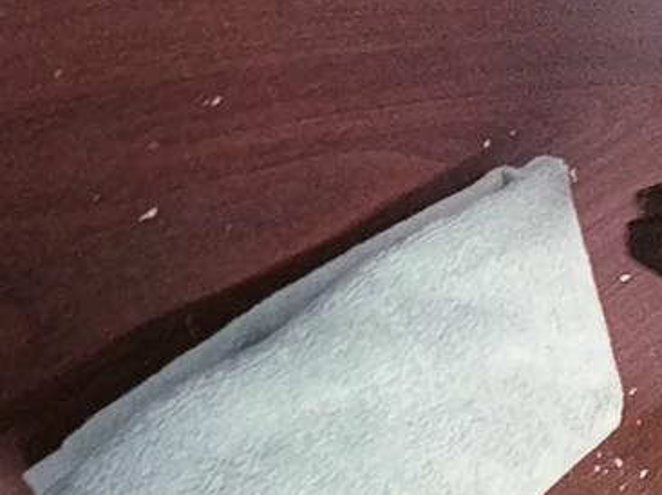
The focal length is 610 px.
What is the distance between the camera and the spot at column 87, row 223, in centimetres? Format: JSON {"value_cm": 17.6}
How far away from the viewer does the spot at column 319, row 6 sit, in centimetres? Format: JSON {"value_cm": 23.6}
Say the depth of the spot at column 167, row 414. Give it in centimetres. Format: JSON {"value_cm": 15.4}
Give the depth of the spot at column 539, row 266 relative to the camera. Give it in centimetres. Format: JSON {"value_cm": 24.9}
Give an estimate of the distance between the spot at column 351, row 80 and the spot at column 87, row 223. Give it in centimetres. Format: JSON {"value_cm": 11.9}
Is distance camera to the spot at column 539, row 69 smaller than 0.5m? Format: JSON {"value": true}
